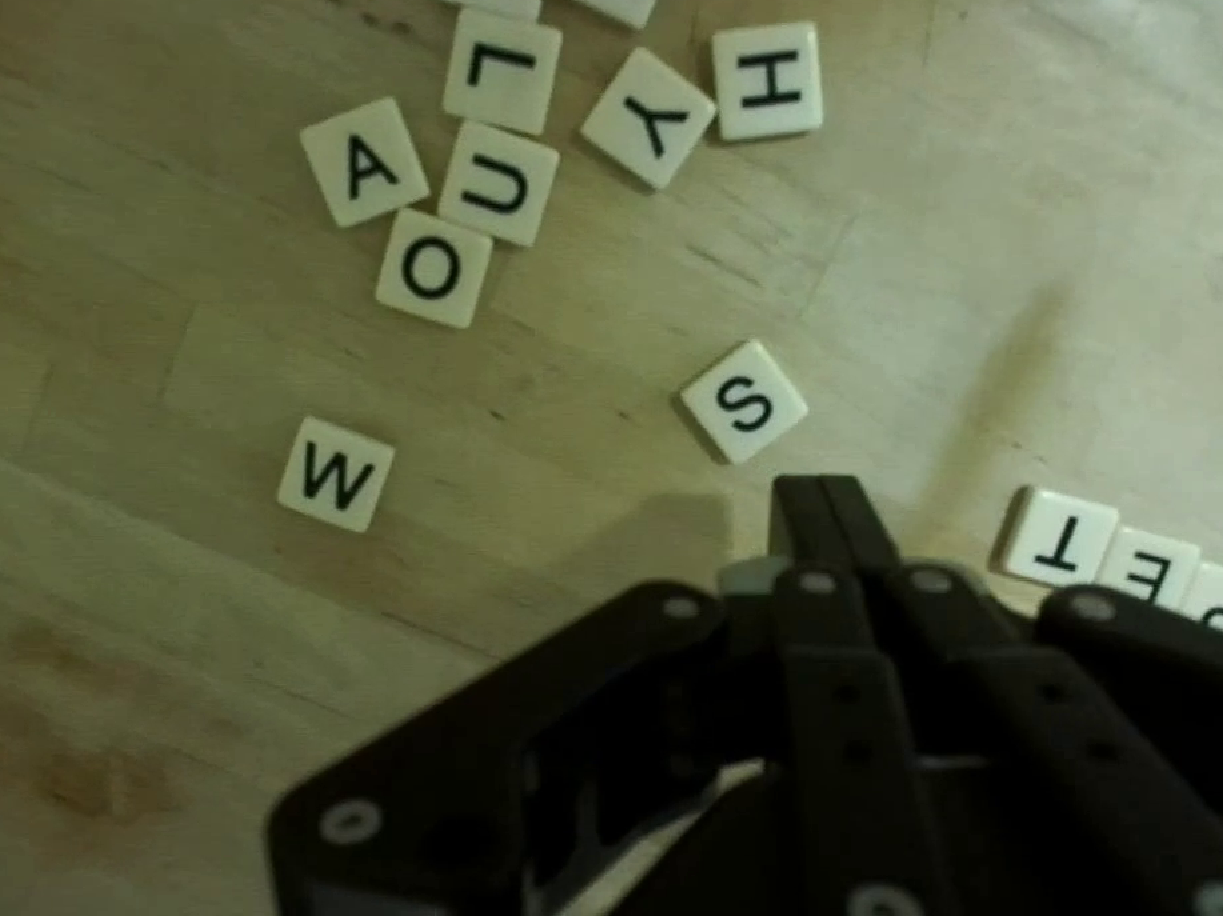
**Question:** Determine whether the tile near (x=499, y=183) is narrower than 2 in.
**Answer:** Yes.

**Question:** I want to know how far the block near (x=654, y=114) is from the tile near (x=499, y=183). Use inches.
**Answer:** 1.2 in.

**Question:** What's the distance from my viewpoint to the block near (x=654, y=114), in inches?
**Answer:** 7.0 in.

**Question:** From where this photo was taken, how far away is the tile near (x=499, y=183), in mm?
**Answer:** 181 mm.

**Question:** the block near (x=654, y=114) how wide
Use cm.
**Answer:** 1.9 cm.

